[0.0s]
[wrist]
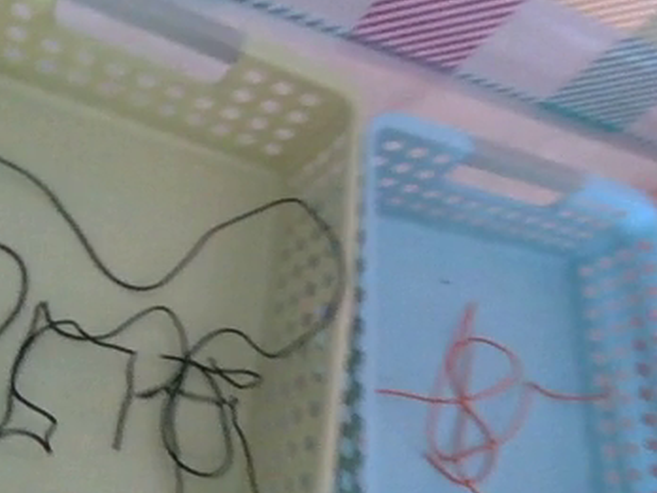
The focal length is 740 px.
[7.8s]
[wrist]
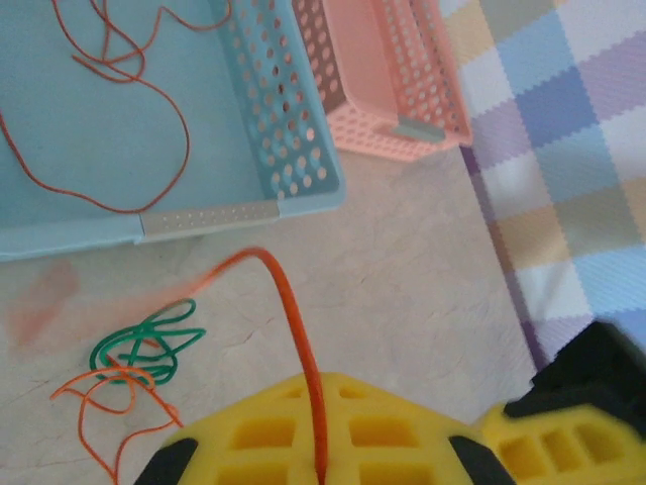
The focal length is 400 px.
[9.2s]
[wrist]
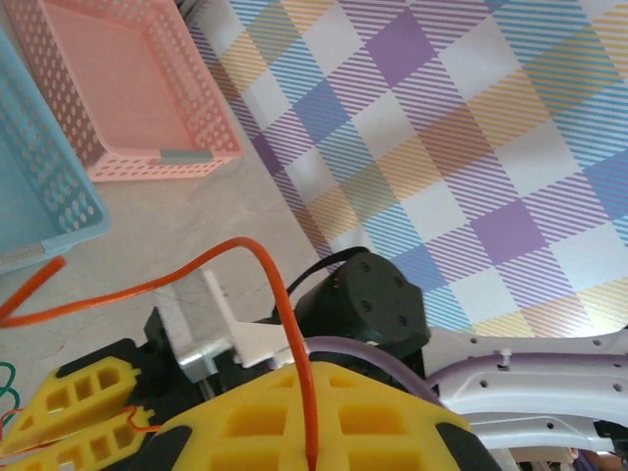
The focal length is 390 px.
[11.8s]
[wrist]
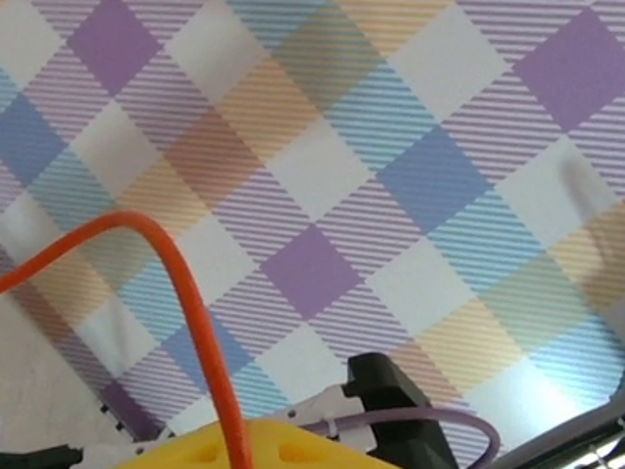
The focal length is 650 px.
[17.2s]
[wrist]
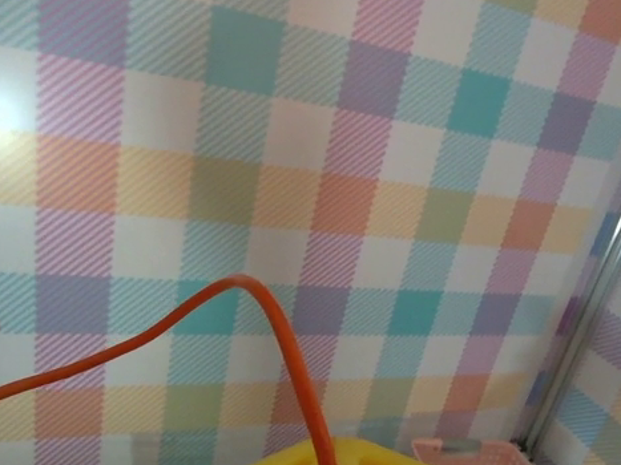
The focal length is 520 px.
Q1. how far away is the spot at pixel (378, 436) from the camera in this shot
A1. About 95.5cm

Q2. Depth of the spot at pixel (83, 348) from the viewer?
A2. About 71.3cm

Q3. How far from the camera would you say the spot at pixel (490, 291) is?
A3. About 91.4cm

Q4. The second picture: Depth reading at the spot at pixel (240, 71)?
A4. About 32.6cm

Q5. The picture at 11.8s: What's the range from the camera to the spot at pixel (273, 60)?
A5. About 70.2cm

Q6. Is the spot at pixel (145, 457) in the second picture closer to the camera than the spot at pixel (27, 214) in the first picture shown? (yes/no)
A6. Yes

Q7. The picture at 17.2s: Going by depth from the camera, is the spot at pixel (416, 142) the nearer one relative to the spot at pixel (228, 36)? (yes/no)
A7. No

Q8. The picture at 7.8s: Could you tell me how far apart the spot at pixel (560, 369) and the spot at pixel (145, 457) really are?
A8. About 22.1cm

